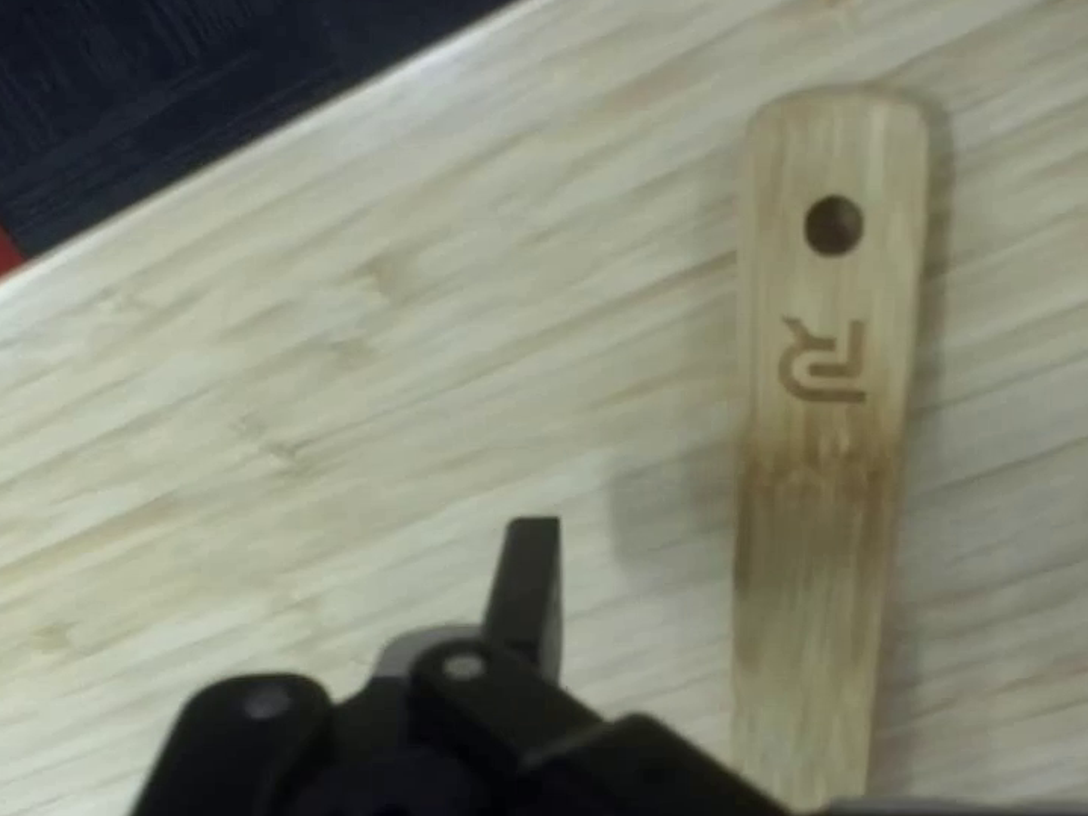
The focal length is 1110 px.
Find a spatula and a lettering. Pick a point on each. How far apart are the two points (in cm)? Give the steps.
Spatula: at (820, 479), depth ≈ 15.8 cm
Lettering: at (825, 362), depth ≈ 15.3 cm
Offset in the image plane ≈ 1.6 cm
Depth offset = 15.8 - 15.3 = 0.5 cm
Total distance = √(offset in the image plane² + depth offset²) = √(1.6² + 0.5²) = 1.7 cm
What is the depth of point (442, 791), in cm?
11.3
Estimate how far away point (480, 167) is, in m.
0.160
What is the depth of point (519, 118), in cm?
15.6
